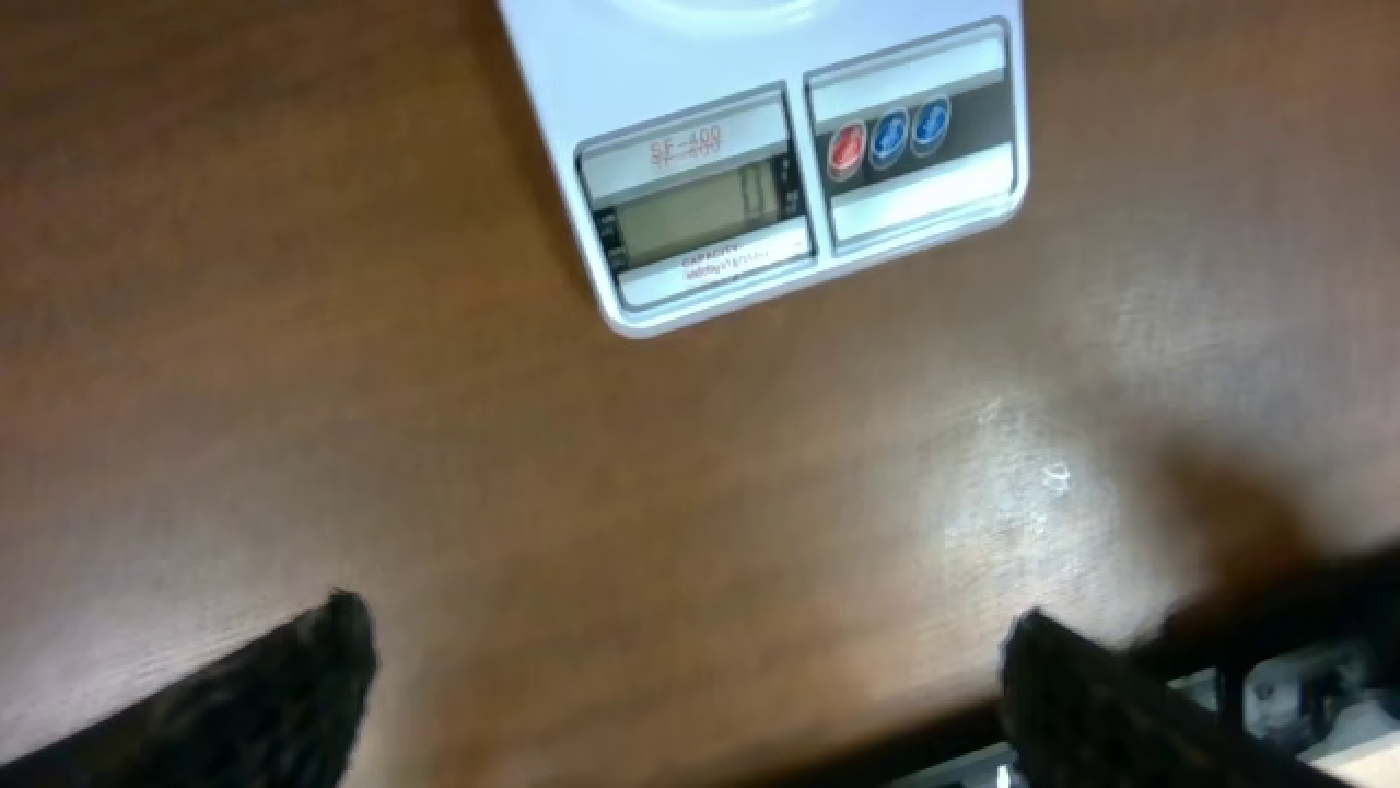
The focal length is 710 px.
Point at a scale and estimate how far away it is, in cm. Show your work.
Location: (784, 134)
Edges: (554, 168), (1029, 168)
Span in the image = 1029 - 554 = 475 px
Physical span ≈ 15.8 cm
Depth = focal length * physical span / span in the image = 710 * 15.8 / 475 = 23.6 cm
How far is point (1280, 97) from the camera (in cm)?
26.4
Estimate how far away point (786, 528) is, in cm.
28.4
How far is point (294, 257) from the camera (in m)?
0.228
